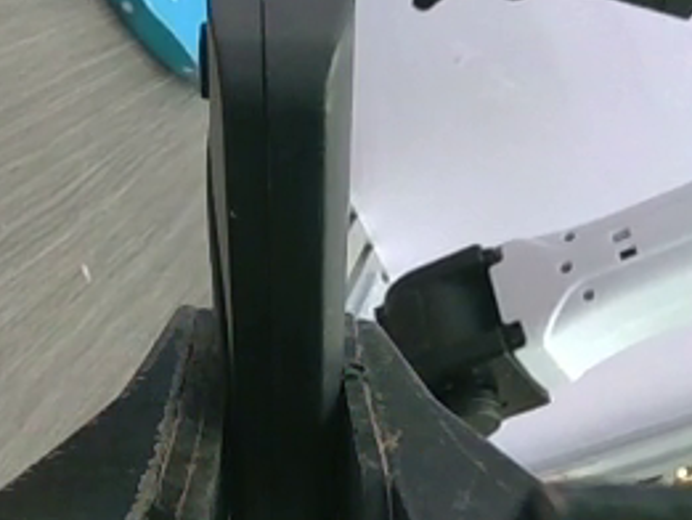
What's the depth of the spot at x=396, y=250 in this frame?
Answer:
That's 88.1 centimeters.
What's the depth of the spot at x=645, y=208 in this frame?
Answer:
That's 49.7 centimeters.
What's the depth of the spot at x=306, y=404 in this frame?
Answer:
That's 10.6 centimeters.
What's the depth of the spot at x=536, y=425 in this frame?
Answer:
That's 91.5 centimeters.
What's the depth of the spot at x=205, y=460 in this frame?
Answer:
That's 9.0 centimeters.
What's the depth of the spot at x=178, y=184 in this frame?
Answer:
That's 58.6 centimeters.
I need to know if the spot at x=112, y=417 is closer than 5.6 centimeters to the camera.
Answer:
No
